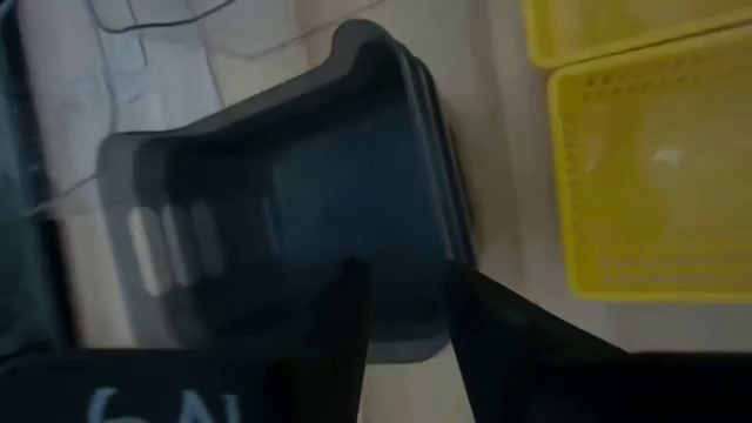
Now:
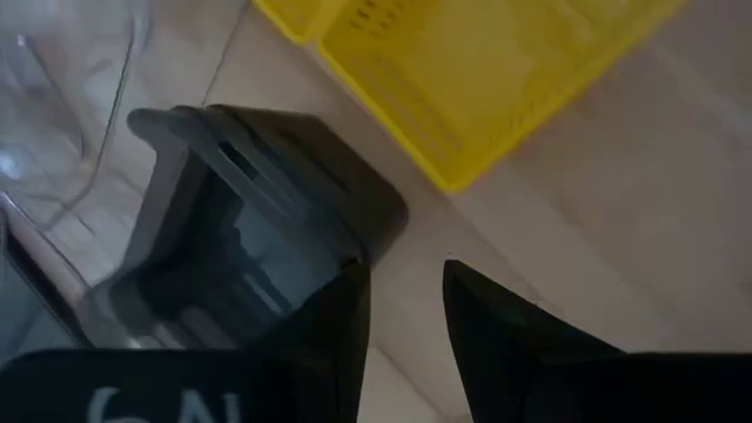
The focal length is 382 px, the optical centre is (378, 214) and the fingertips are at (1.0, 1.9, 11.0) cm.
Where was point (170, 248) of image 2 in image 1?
[235, 137]
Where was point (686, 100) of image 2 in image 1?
out of view
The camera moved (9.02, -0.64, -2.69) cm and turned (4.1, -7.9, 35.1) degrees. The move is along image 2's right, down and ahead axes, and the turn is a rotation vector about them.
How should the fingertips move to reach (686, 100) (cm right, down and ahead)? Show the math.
In image 1: out of view, so can't triangulate
Estimated depth ≈ 19.1 cm
Right of the camera ≈ 15.7 cm
Down from the camera ≈ -5.8 cm
From the fingertips = (right, down, depth) - fingertips = (15.7, -5.8, 19.1) - (1.0, 1.9, 11.0) = (14.7, -7.7, 8.1) cm
If I closed now, would that point be between the fingertips? no
